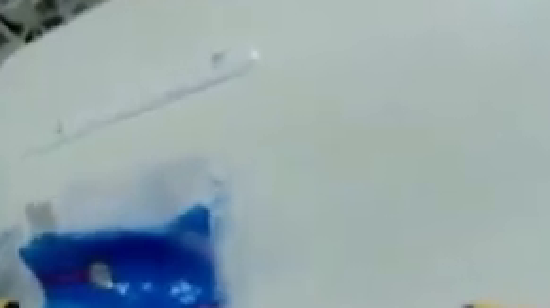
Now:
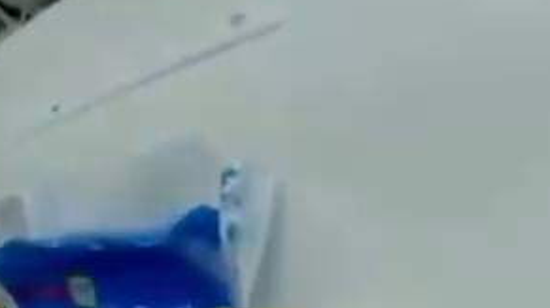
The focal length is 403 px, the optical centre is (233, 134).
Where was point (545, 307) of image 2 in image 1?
[432, 299]
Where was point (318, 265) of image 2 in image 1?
[261, 261]
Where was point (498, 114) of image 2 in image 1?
[417, 148]
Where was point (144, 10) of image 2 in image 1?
[141, 43]
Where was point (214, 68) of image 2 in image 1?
[197, 103]
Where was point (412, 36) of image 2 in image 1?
[360, 81]
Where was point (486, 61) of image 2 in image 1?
[417, 103]
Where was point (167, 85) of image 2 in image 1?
[157, 115]
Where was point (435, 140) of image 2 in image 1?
[362, 169]
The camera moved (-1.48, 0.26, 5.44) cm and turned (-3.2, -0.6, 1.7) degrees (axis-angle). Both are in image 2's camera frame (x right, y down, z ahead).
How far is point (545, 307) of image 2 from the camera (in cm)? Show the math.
Same point in image 1: (432, 299)
Lens distortion: too large to triangulate
Depth ≈ 9.3 cm
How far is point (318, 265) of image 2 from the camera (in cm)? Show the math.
Same point in image 1: (261, 261)
Lens distortion: too large to triangulate
Depth ≈ 14.8 cm
